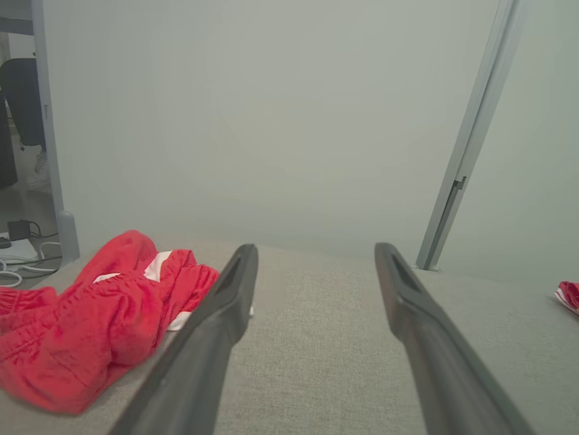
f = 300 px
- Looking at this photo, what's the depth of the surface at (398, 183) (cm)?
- roughly 73.6 centimetres
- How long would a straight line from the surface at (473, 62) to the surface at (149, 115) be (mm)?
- roughly 764 millimetres
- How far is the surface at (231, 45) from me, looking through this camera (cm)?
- roughly 66.1 centimetres
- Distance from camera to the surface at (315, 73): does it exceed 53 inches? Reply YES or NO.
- NO
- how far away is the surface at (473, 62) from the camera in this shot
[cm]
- roughly 62.1 centimetres
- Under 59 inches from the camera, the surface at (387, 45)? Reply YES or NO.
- YES
